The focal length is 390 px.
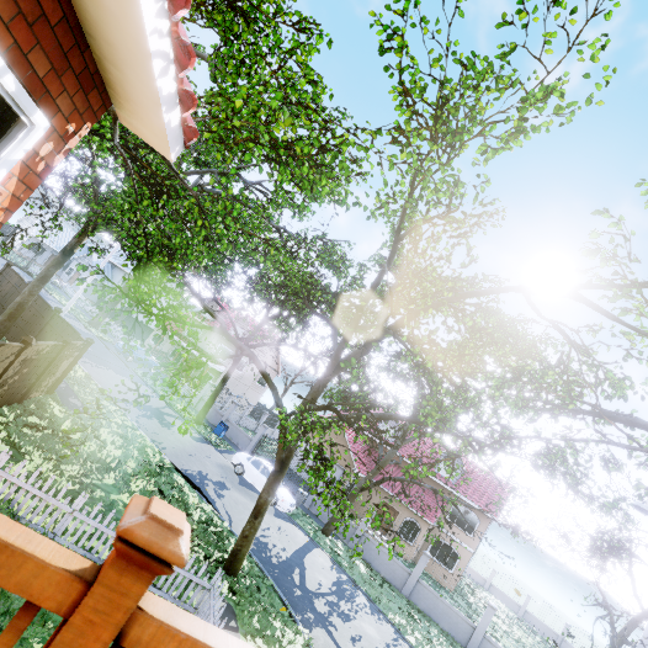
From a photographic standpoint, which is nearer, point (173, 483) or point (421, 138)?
point (421, 138)

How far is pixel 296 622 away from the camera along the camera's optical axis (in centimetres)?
1171

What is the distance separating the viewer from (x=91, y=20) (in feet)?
8.33

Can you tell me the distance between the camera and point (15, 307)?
16113 millimetres

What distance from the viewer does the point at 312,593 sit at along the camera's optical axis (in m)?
14.4

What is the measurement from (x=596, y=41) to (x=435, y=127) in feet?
8.31

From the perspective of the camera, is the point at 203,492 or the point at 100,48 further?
the point at 203,492

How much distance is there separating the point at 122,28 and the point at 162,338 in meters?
41.3

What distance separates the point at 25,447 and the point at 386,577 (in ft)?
65.1

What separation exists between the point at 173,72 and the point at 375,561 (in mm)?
25562

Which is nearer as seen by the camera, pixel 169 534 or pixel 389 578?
pixel 169 534

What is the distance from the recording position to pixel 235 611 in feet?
33.6

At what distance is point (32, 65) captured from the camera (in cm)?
255

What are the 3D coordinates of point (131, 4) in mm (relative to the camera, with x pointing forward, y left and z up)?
(2154, 1071, 1766)

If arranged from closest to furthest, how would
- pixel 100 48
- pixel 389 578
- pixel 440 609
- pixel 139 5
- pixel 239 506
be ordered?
pixel 139 5 → pixel 100 48 → pixel 239 506 → pixel 440 609 → pixel 389 578

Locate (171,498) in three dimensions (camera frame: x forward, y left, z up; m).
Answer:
(13.30, 5.25, -5.99)

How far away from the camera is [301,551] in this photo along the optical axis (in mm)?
17634

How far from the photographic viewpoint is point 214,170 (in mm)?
17303

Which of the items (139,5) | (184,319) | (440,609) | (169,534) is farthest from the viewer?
(440,609)

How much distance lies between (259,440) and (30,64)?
2817cm

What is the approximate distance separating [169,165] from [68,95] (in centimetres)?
462

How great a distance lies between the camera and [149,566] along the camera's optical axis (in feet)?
2.37

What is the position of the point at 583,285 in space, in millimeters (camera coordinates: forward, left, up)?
(9022, -5759, 857)
